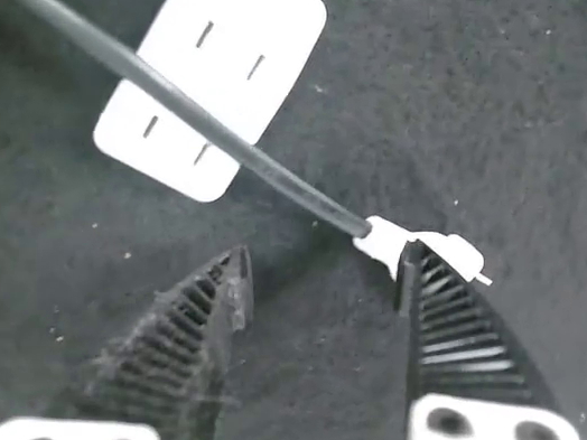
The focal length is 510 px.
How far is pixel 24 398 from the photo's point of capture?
0.502 ft

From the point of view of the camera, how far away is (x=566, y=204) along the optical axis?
0.512ft

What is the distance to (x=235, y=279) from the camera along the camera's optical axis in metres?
0.115

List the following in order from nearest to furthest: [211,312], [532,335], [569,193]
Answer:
[211,312]
[569,193]
[532,335]

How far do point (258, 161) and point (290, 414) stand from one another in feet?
0.328

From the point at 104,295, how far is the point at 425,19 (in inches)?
4.36

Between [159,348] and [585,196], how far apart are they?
5.21 inches

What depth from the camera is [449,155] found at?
5.52 inches

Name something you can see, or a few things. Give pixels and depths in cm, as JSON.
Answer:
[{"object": "outlet", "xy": [206, 67], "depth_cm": 10.8}]

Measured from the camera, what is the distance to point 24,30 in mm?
107

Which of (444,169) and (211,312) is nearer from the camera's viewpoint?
(211,312)

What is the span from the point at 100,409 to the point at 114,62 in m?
0.065

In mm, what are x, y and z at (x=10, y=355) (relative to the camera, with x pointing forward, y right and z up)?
(145, -80, -38)

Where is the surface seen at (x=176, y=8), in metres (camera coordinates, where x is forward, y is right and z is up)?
(0.103, -0.024, 0.043)

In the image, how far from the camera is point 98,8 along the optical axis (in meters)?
0.108

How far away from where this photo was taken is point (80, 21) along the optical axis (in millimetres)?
101

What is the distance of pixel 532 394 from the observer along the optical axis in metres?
0.083

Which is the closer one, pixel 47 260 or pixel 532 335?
pixel 47 260
